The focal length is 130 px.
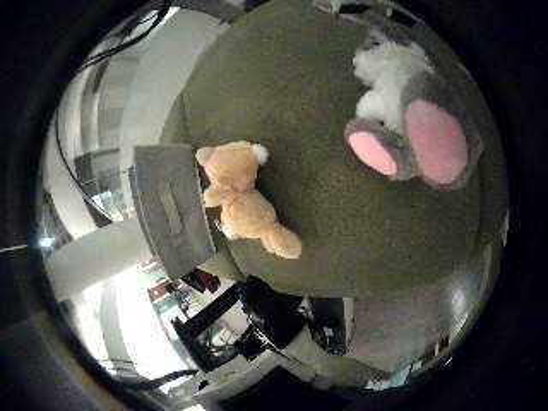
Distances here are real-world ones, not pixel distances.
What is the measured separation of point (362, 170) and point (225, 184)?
158 millimetres

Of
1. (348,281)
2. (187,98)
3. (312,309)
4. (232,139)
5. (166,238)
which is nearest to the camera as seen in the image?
(348,281)

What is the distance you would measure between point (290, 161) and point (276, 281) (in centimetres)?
25.5

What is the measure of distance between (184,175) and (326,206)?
1.061 ft

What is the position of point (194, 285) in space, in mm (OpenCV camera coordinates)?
(-810, 856, 1052)

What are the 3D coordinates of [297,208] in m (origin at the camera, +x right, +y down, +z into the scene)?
(0.036, 0.008, 0.187)

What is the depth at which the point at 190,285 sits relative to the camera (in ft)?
3.362

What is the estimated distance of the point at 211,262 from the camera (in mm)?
439

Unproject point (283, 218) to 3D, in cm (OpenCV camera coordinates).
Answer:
(1.7, 2.5, 20.3)

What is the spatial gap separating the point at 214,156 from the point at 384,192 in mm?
200

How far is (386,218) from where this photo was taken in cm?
12.6

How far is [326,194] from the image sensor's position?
16.0 cm

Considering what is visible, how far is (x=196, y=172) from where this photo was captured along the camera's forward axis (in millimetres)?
309

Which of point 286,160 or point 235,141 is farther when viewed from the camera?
point 235,141

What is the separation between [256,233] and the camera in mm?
153

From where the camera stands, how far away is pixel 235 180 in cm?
14.2

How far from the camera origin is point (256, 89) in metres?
0.165

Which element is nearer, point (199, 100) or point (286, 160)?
point (286, 160)

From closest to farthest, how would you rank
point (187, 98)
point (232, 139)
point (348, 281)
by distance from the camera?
point (348, 281) → point (232, 139) → point (187, 98)

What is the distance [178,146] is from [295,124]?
28.3cm

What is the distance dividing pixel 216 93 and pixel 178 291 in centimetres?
632.2

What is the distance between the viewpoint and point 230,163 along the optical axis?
136 mm
